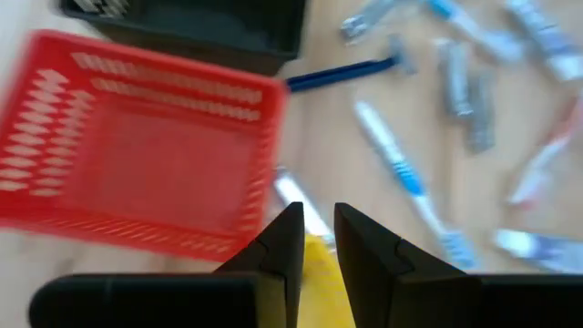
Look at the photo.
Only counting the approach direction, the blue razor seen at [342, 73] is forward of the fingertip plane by 169 mm.
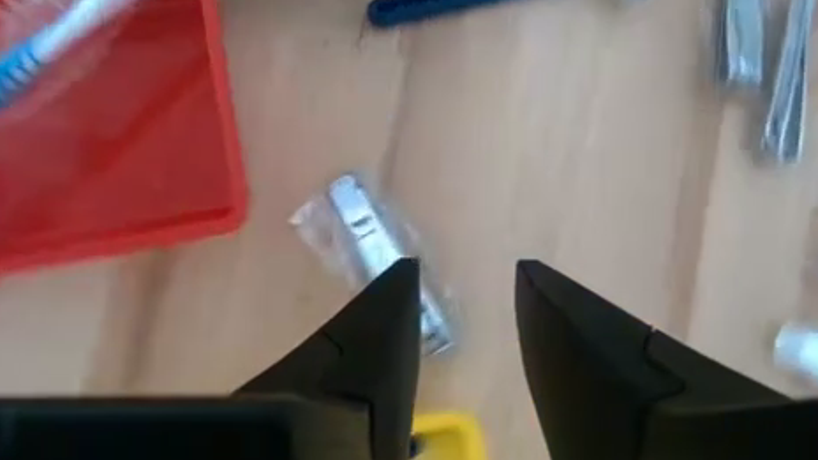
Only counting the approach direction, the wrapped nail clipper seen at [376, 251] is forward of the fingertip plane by 102 mm.
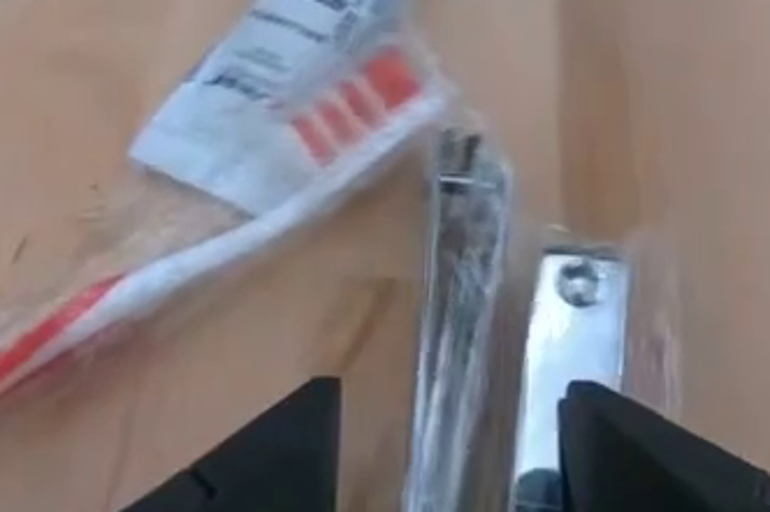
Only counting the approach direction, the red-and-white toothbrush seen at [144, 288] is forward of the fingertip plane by 36 mm.
